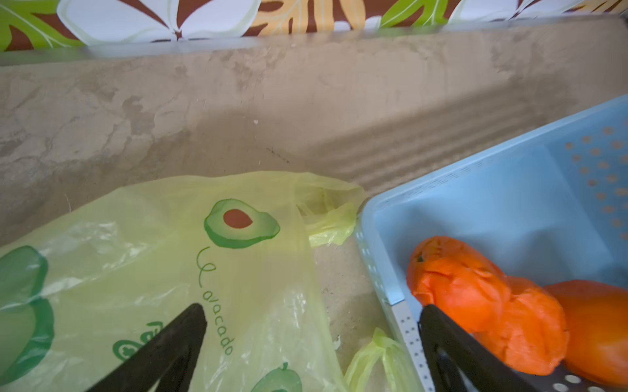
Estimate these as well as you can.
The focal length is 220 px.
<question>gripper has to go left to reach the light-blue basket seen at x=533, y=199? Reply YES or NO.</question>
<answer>NO</answer>
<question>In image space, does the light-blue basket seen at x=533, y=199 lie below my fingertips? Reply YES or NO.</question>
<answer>NO</answer>
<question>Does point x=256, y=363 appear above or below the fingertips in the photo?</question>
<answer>below</answer>
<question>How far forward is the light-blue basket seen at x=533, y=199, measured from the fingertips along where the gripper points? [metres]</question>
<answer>about 0.16 m</answer>
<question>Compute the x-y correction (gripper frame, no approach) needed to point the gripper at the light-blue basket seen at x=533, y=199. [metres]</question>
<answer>right by 0.26 m, down by 0.03 m</answer>
